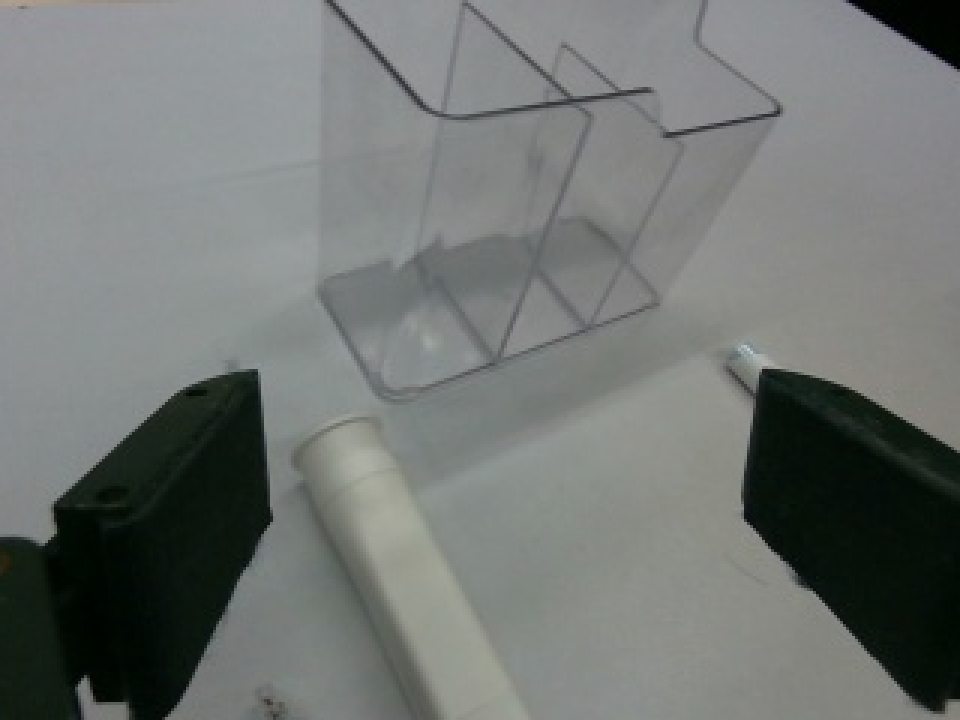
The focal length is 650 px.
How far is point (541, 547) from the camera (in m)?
0.188
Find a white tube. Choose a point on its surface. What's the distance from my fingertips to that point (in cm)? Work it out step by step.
Where the fingertips would meet: pixel (511, 403), depth ≈ 11.4 cm
White tube: pixel (454, 679), depth ≈ 14.2 cm
Ahead = object depth − fingertip depth = 14.2 − 11.4 = 2.8 cm
Right of the fingertips ≈ -1.0 cm
Down from the fingertips ≈ 6.2 cm
Total distance = √(ahead² + right² + down²) = √(2.8² + (-1.0)² + 6.2²) = 6.9 cm
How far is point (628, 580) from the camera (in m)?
0.186
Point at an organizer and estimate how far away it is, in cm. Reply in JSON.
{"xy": [520, 202], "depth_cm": 16.9}
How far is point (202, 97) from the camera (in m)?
0.294
